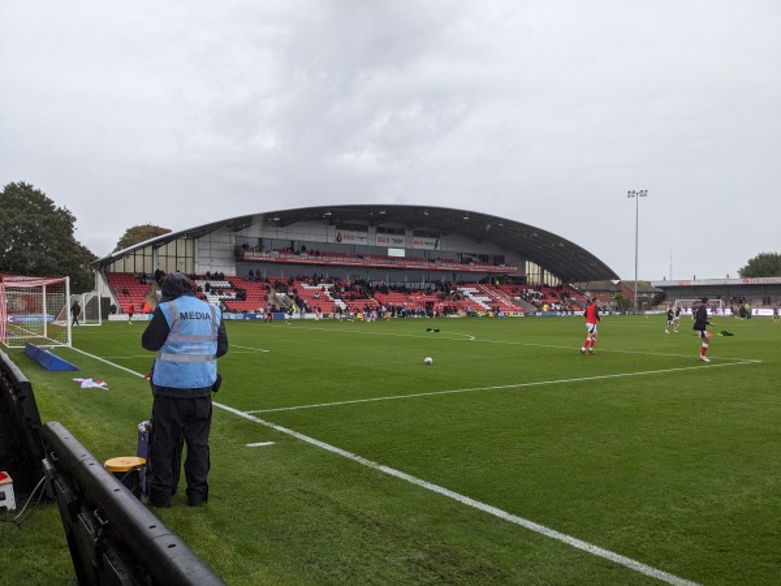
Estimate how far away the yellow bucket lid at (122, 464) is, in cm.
498.8
